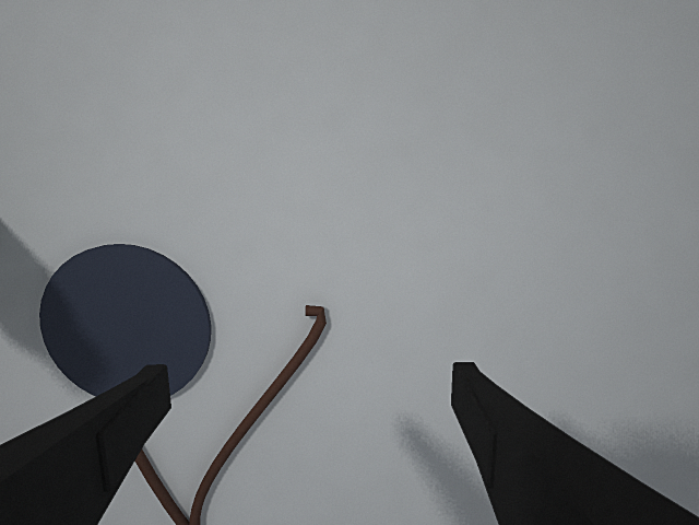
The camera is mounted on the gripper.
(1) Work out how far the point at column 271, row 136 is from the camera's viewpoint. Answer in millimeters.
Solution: 218 millimeters
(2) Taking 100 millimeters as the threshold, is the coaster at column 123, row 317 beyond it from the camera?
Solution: Yes
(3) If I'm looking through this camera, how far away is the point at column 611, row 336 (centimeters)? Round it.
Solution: 24 centimeters
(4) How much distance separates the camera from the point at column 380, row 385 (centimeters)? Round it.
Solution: 25 centimeters
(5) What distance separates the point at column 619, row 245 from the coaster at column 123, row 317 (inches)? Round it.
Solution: 11 inches
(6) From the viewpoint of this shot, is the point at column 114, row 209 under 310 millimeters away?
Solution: Yes
